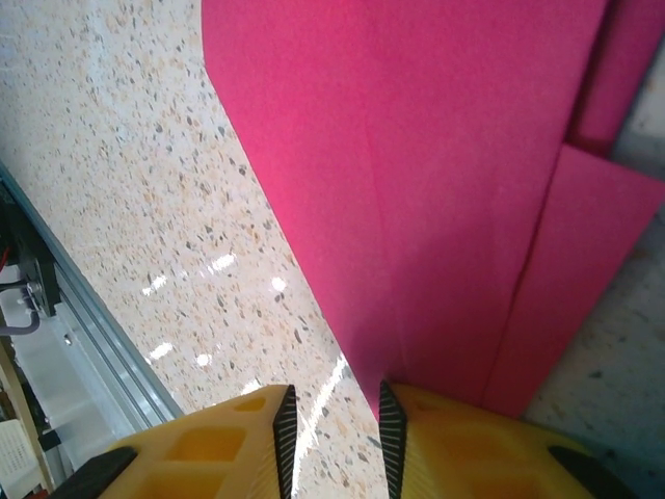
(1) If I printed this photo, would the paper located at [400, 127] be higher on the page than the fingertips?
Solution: Yes.
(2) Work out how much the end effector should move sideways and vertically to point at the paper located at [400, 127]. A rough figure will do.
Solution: Right by 1 cm, then up by 6 cm.
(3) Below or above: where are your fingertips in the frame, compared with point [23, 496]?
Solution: Above.
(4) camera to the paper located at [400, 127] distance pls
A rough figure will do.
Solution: 7 cm.
